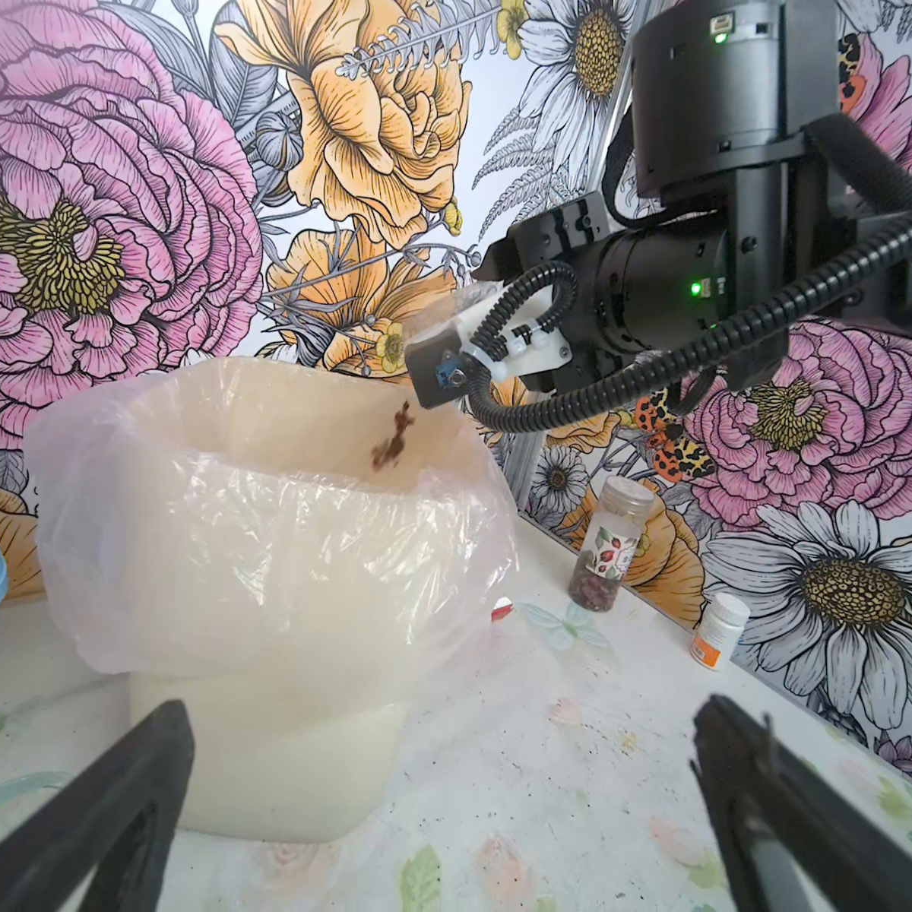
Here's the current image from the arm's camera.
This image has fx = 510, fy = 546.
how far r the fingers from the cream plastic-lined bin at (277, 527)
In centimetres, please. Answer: 16.6 cm.
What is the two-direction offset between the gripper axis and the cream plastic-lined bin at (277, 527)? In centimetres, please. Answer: 8.1 cm left, 5.4 cm down.
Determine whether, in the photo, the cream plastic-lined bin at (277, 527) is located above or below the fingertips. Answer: Above.
